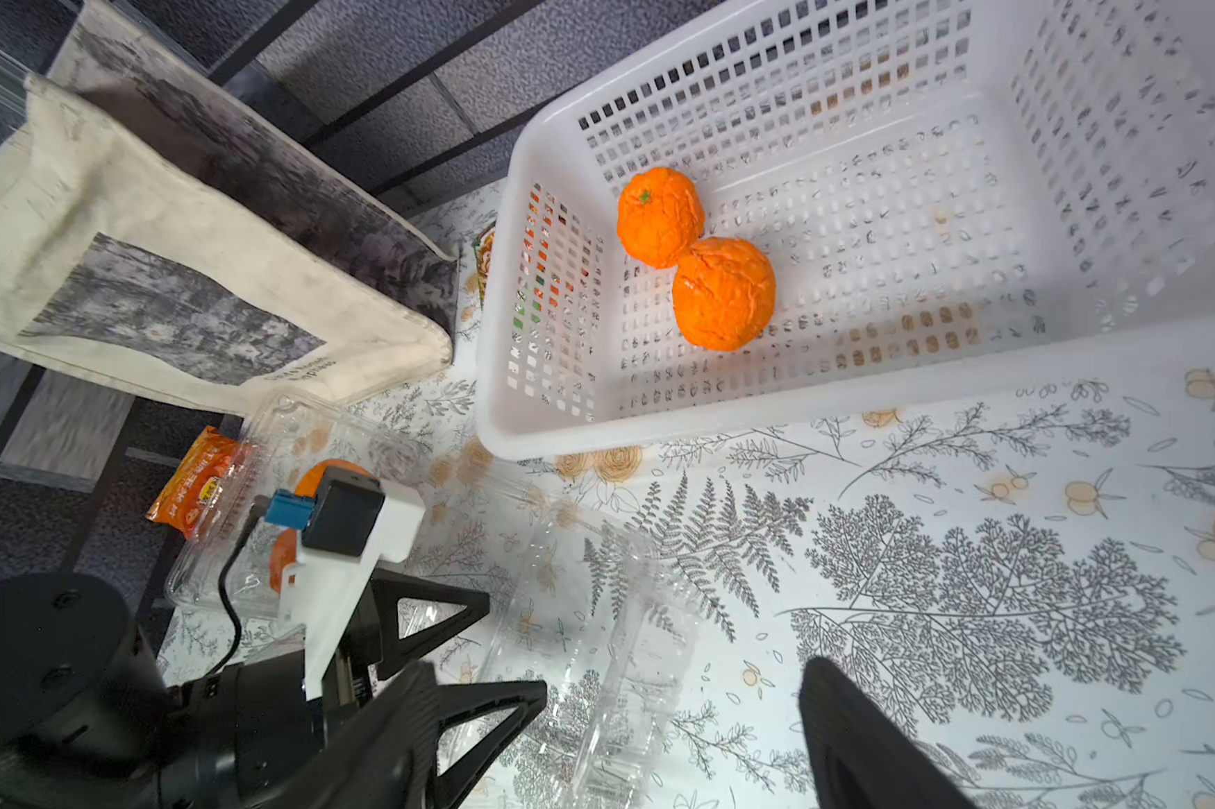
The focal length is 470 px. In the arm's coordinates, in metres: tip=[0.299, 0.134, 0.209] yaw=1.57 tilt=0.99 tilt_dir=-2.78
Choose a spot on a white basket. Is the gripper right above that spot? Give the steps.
White basket: at (983, 171)
Going straight down, the gripper lands at: (787, 665)
Error right in the image ≈ 0.155 m
Error up in the image ≈ 0.260 m
Image right, in the arm's axes = (cos(yaw), sin(yaw)) = (cos(1.57), sin(1.57)) = (0.001, 1.000)
Image up, in the arm's axes = (-sin(yaw), cos(yaw)) = (-1.000, 0.001)
Move = error right · image right + error up · image up = 0.155 · (0.001, 1.000) + 0.260 · (-1.000, 0.001) = (-0.260, 0.155) m
Target = tip + move = (0.299, 0.134) + (-0.260, 0.155) = (0.039, 0.289) m
Distance to move = √((-0.260)² + 0.155²) = 0.303 m
Lined up (within 0.02 m)? 0.303 ≥ 0.02, so no
